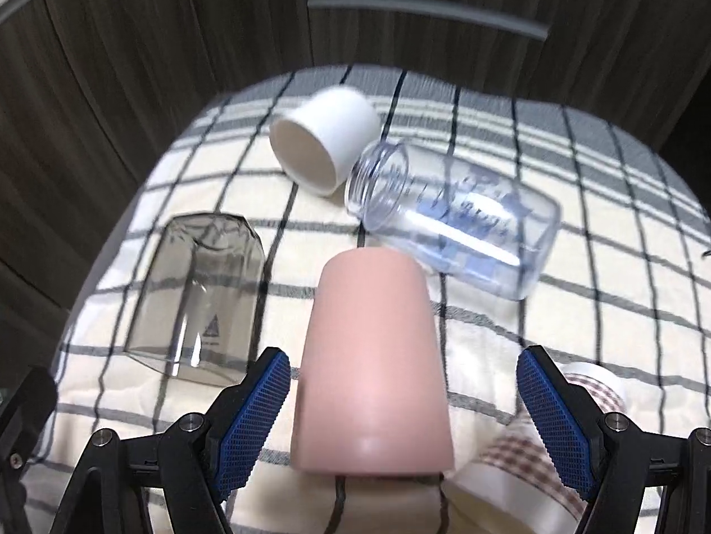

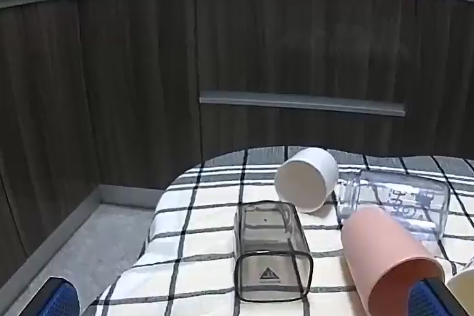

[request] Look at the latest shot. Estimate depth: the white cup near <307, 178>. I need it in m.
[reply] 0.467m.
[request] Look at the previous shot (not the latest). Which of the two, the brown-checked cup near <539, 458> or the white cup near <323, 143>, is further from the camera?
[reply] The white cup.
